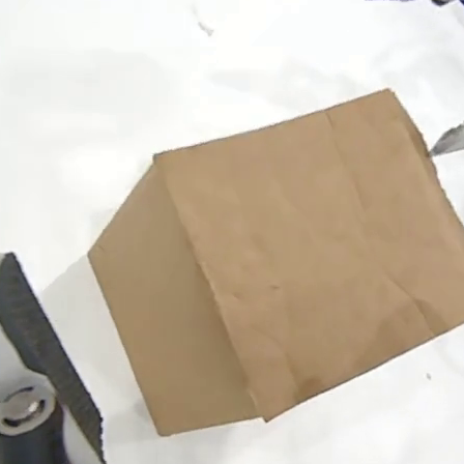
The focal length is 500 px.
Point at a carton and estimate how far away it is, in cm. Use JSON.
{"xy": [317, 234], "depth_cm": 14.6}
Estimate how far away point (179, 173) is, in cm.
13.9
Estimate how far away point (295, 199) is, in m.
0.147
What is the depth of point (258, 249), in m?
0.140
